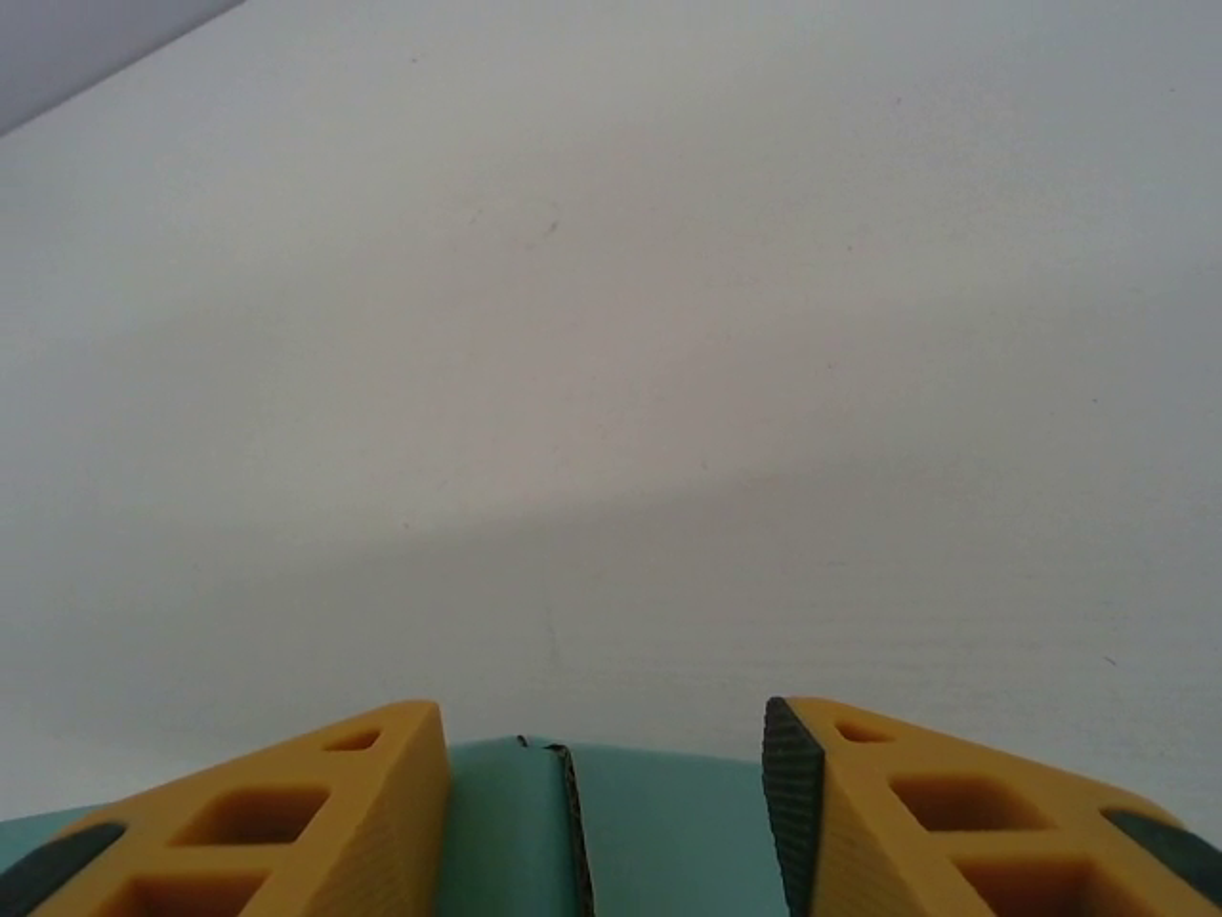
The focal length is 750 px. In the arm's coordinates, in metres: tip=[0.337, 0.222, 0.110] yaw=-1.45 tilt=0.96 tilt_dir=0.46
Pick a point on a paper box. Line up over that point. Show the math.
Paper box: at (667, 831)
Where the gripper would land: (799, 763)
Gap right in the picture: about -0.033 m
Gap up in the picture: about -0.015 m
Picture right, in the arm's axes = (cos(yaw), sin(yaw)) = (cos(-1.45), sin(-1.45)) = (0.121, -0.993)
Picture up, in the arm's axes = (-sin(yaw), cos(yaw)) = (0.993, 0.121)
Move = gap right * picture right + gap up * picture up = -0.033 * (0.121, -0.993) + (-0.015) * (0.993, 0.121) = (-0.019, 0.031) m
New position = tip + move = (0.337, 0.222) + (-0.019, 0.031) = (0.318, 0.253) m
Length of the move = sqrt((-0.019)^2 + 0.031^2) = 0.036 m
Already lined up (within 0.02 m)? 0.036 >= 0.02, so no
